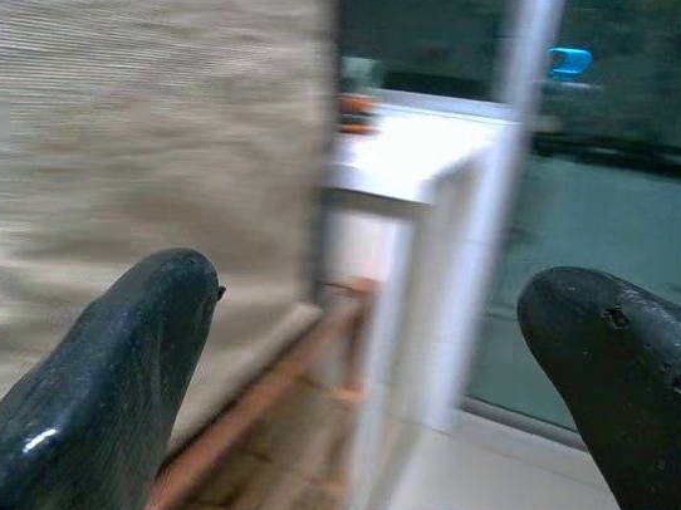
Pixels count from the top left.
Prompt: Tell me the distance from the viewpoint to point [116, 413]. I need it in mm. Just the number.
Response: 62

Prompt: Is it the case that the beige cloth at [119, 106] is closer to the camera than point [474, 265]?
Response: Yes

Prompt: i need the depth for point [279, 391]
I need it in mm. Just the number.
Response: 486

